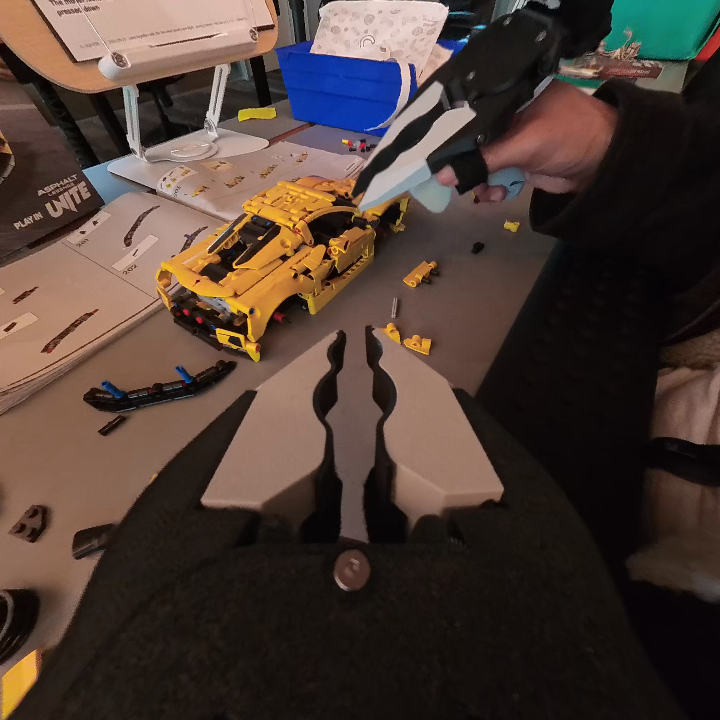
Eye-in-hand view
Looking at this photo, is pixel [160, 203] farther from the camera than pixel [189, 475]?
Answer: yes
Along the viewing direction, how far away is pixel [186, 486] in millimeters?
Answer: roughly 67 mm
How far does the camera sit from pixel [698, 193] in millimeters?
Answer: roughly 219 mm
